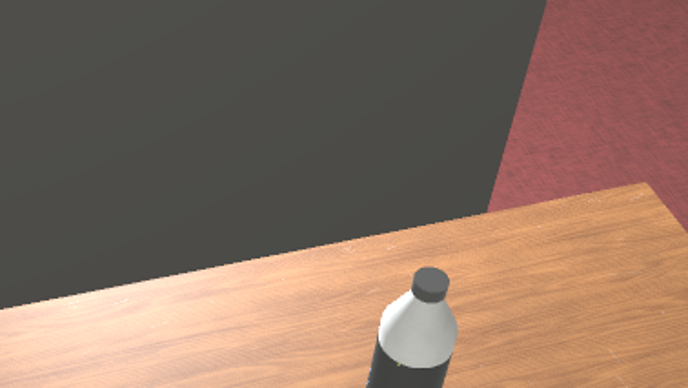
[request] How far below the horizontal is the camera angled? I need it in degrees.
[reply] 41
